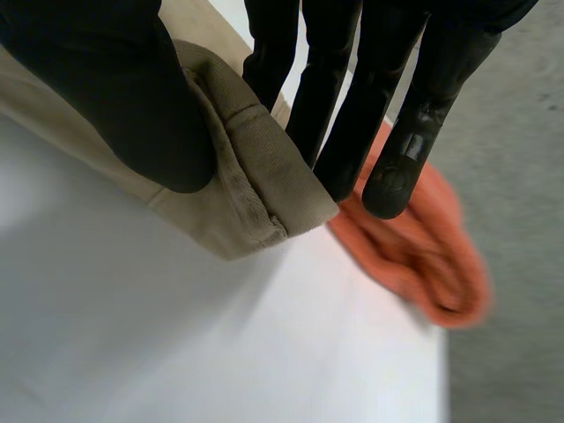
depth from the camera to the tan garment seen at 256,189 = 0.110 metres
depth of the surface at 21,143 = 0.164 metres
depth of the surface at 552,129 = 0.572 metres
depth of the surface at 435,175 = 0.427 metres
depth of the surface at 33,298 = 0.136 metres
